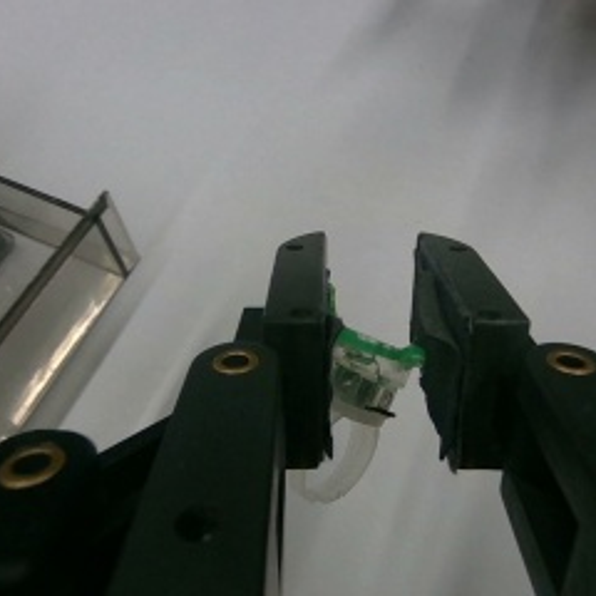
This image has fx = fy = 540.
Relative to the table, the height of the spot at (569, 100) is 0.0in.
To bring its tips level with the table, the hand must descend 2.4in.
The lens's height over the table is 6.2in.
